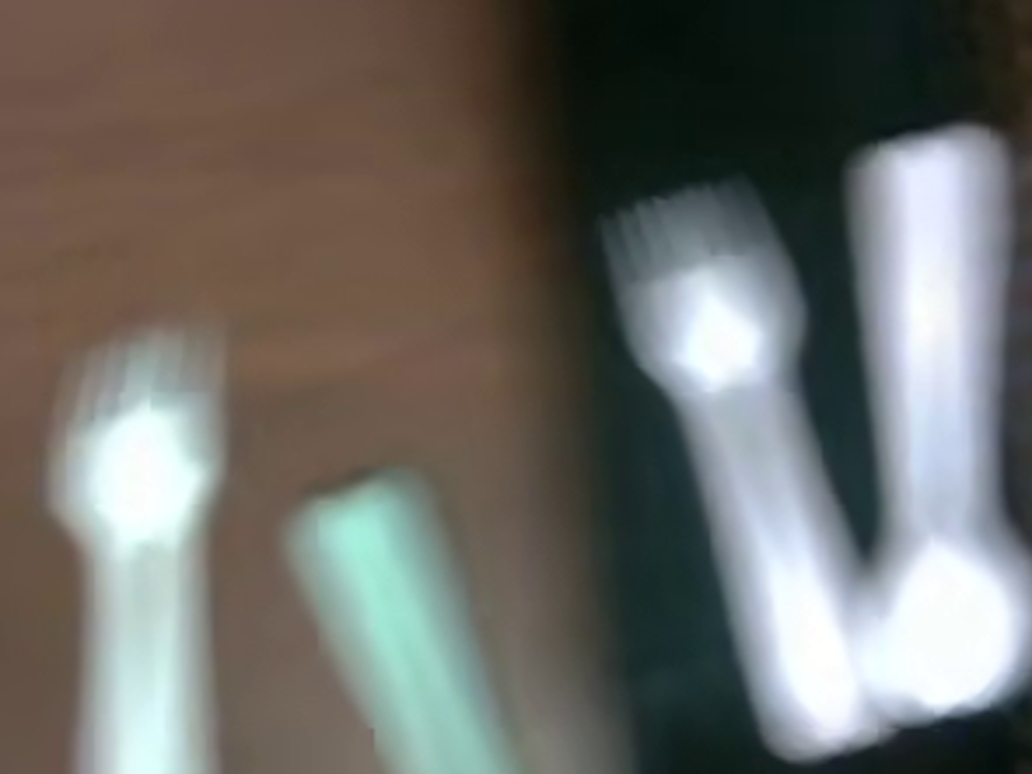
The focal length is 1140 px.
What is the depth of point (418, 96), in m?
0.319
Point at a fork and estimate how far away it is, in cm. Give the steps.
Location: (694, 257)
Edge pixels: (673, 196), (856, 745)
Size in pixels = sqrt((856 - 673)**2 + (745 - 196)**2) = 579 px
Physical size ~ 15.9 cm
Depth = focal length * physical size / size in pixels = 1140 * 15.9 / 579 = 31.3 cm
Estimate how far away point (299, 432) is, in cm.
31.7
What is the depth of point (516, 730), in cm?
31.5
